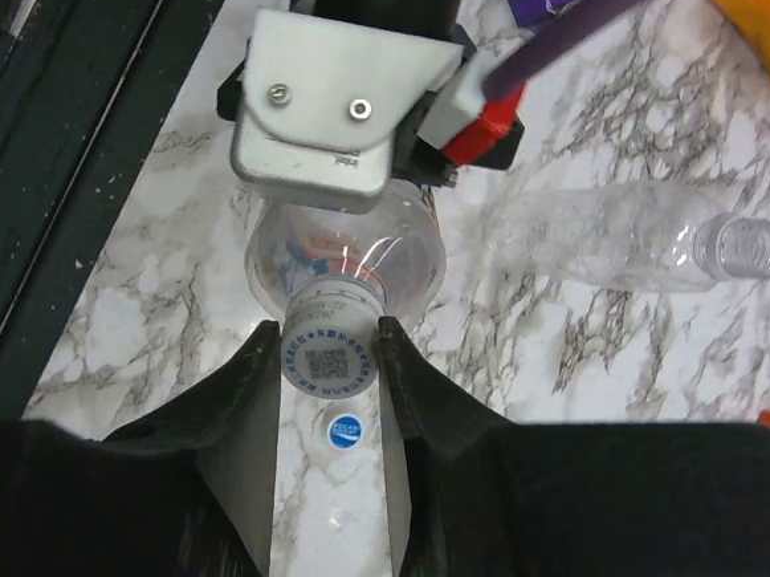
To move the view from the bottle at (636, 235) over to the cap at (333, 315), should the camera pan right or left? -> left
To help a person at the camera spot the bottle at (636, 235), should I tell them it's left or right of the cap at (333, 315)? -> right
